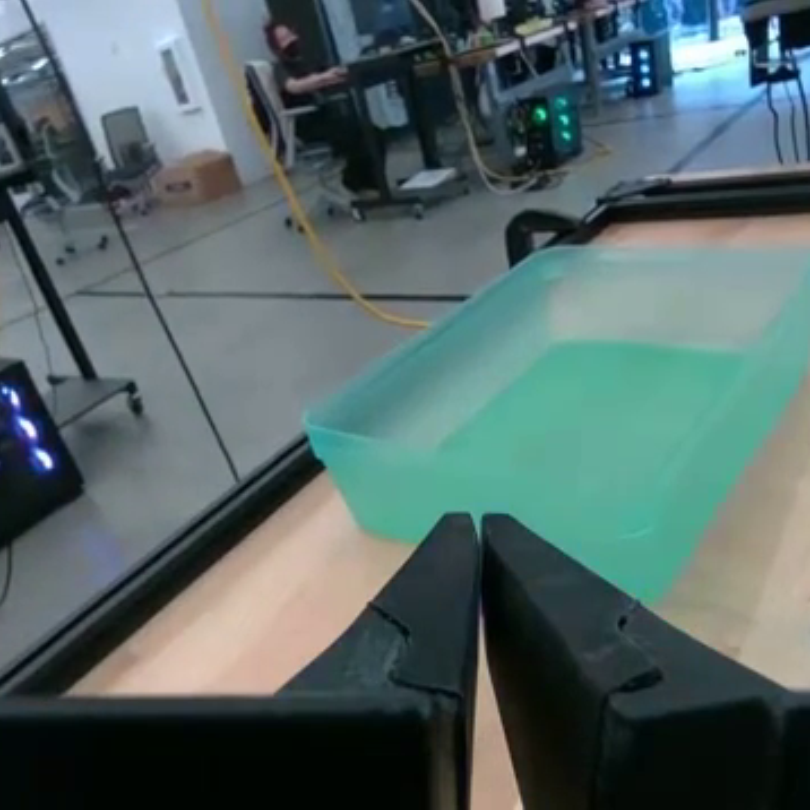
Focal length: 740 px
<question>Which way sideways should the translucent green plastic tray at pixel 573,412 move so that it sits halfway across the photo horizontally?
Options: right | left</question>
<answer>left</answer>
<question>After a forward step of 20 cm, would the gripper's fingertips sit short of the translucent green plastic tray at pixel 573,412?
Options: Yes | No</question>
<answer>Yes</answer>
